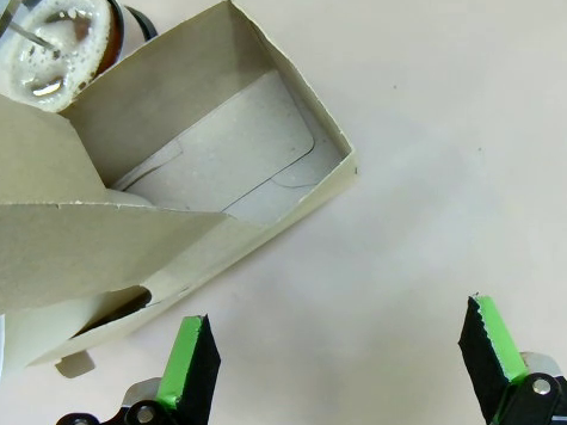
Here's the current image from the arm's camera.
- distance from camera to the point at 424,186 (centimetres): 23
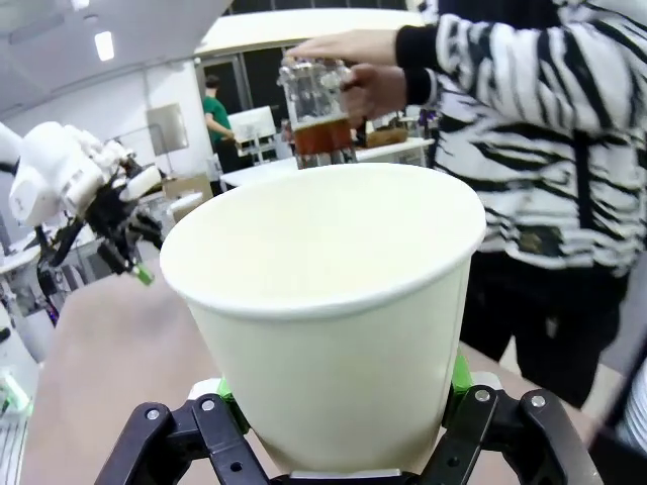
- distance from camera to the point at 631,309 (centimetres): 150
